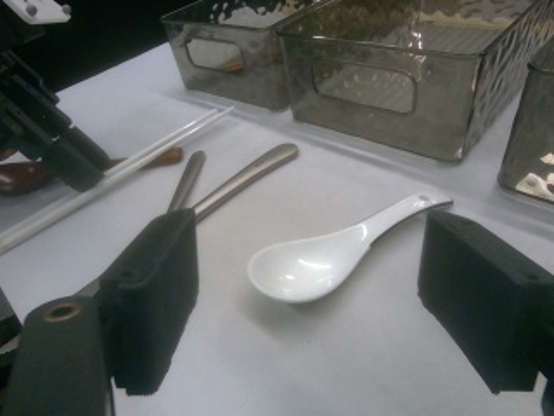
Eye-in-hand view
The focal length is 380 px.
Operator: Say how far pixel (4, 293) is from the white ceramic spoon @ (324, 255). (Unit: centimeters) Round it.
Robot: I get 21 centimeters.
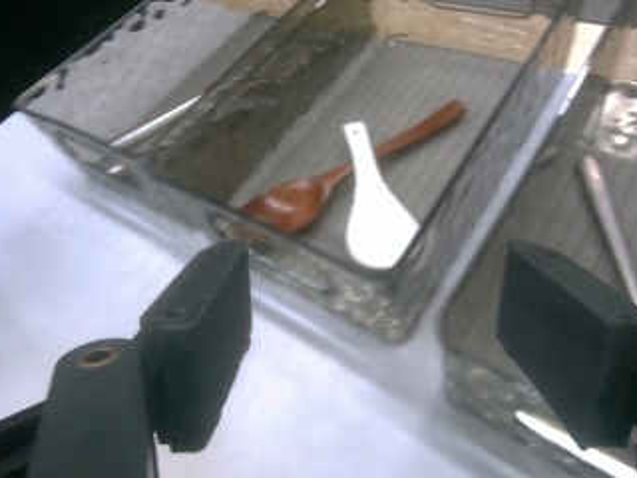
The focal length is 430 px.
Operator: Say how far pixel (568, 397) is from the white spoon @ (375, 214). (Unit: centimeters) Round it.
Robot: I get 19 centimeters.
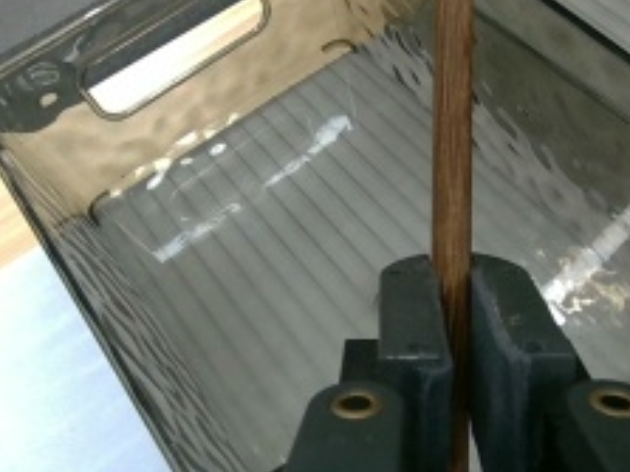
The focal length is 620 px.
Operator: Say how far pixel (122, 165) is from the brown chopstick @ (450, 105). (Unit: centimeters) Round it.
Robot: I get 22 centimeters.
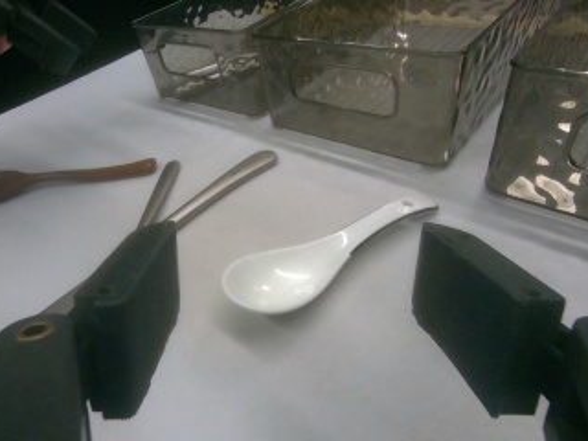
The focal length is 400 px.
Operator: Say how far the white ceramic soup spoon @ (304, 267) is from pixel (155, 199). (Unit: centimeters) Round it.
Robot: I get 13 centimeters.
